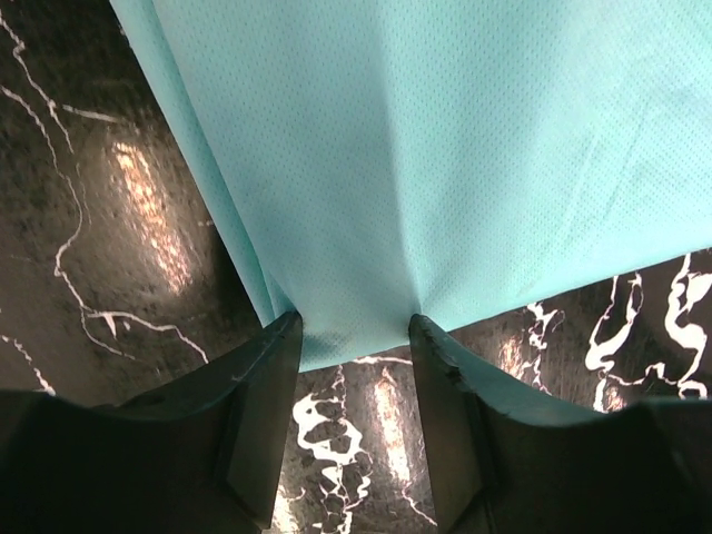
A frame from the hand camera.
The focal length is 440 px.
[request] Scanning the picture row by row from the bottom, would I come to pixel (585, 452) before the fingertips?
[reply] Yes.
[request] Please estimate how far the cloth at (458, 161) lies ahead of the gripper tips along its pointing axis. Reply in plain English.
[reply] The approach depth from the fingertips to the cloth at (458, 161) is about 25 mm.
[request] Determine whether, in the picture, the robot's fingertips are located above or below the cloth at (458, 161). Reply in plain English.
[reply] In the picture, the robot's fingertips are below the cloth at (458, 161).
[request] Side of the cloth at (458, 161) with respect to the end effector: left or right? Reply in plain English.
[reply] With respect to the fingers, the cloth at (458, 161) is located on the right.
